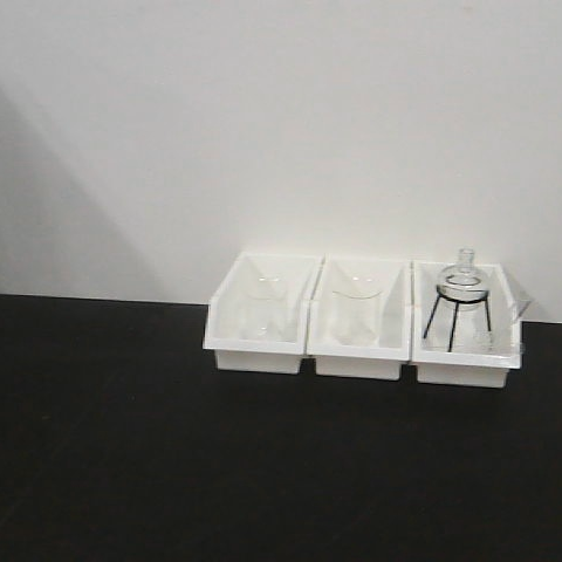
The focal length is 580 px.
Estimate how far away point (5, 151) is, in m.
1.040
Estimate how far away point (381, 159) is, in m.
0.971
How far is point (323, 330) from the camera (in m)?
0.879
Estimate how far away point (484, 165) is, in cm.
95.3
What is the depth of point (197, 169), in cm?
101.2
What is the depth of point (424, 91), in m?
0.919
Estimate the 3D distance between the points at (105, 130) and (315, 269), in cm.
44.4
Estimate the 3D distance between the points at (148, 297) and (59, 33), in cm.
48.5
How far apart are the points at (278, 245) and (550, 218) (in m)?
0.481
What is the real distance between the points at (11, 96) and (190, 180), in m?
0.339
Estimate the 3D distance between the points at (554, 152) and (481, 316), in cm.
30.6
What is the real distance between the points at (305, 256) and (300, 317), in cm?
11.1
